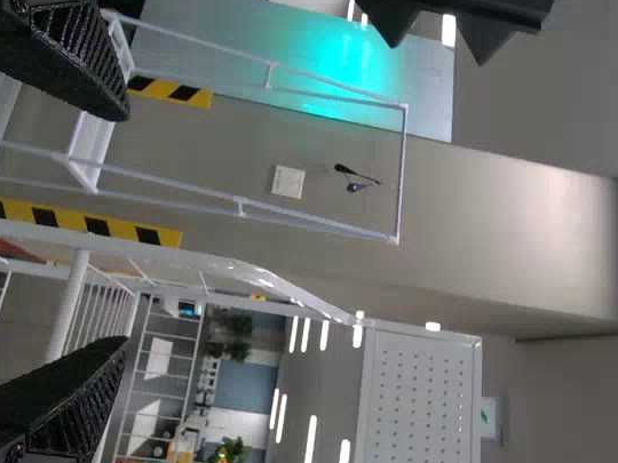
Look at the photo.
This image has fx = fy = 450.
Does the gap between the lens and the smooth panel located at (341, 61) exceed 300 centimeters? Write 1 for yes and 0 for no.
0

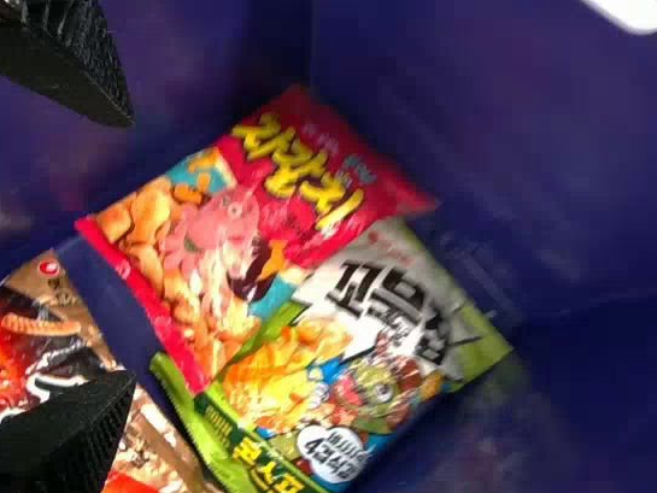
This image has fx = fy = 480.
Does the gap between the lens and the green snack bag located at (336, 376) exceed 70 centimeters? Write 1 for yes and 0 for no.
0

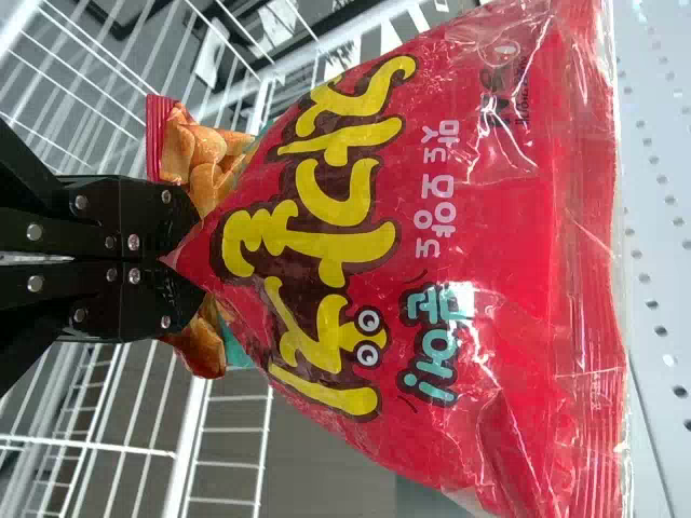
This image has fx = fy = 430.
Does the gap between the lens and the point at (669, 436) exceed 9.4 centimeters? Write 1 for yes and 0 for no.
1

